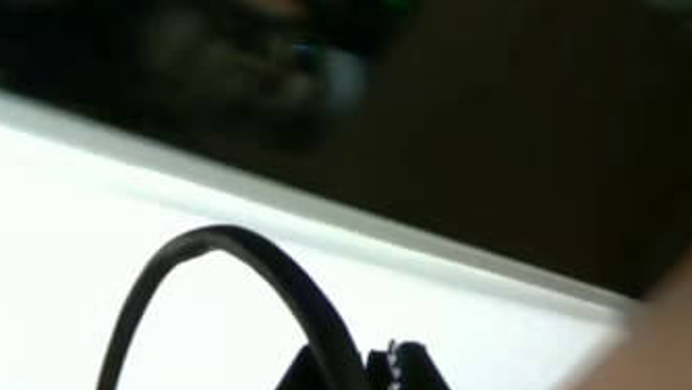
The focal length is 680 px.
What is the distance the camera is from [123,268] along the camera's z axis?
57.7 centimetres

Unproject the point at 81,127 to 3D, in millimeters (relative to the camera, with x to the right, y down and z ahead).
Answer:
(-205, -53, 526)

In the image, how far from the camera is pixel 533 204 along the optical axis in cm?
117.8

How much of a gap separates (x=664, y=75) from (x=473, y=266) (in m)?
0.504

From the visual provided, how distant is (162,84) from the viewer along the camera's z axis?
2.129 metres

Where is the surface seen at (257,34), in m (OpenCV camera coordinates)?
(-0.297, -0.545, 2.255)

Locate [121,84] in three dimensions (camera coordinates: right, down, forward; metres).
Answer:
(-0.690, -0.343, 2.067)

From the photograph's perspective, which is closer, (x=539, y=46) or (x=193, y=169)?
(x=193, y=169)

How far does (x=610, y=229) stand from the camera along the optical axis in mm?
1054

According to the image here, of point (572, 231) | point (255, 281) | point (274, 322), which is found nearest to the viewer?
point (255, 281)

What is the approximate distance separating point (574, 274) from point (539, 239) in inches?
3.71

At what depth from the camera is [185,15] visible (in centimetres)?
210.2

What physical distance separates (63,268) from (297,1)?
6.022 ft

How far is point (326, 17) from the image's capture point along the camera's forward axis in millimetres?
2310

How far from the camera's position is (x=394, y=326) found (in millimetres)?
783

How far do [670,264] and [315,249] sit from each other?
593mm

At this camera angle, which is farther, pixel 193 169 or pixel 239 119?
pixel 239 119

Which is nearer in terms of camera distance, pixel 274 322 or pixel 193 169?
pixel 193 169

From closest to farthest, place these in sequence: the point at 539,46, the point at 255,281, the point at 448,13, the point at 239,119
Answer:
the point at 255,281, the point at 539,46, the point at 448,13, the point at 239,119

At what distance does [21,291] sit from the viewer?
0.555m

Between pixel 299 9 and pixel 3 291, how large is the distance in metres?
1.855

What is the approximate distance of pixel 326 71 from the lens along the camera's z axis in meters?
2.431

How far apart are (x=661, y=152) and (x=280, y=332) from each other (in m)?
0.662
